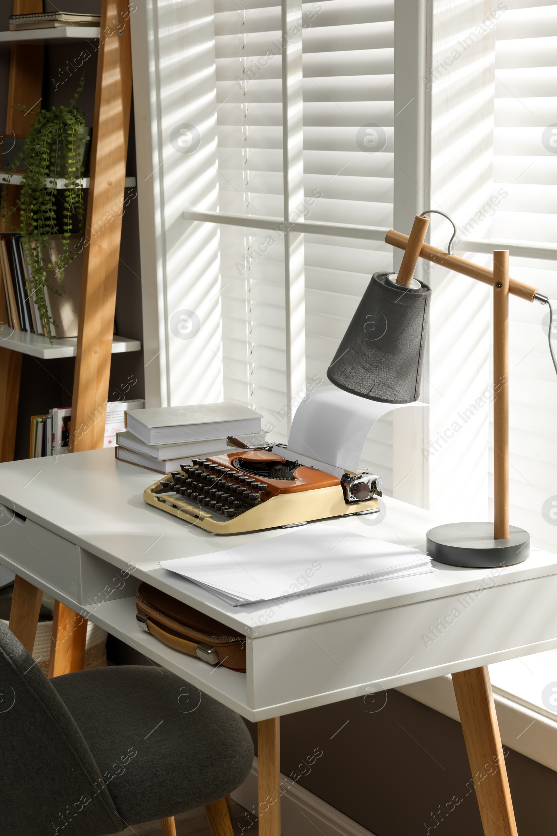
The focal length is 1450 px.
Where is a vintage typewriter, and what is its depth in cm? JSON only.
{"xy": [260, 491], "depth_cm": 200.1}
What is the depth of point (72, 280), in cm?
284.1
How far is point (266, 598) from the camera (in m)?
1.711
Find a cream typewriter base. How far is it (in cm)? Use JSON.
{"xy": [265, 510], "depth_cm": 197.0}
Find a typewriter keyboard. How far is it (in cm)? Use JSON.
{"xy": [216, 487], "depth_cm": 204.9}
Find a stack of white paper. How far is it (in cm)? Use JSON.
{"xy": [298, 565], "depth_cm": 180.8}
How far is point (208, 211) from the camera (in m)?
2.734
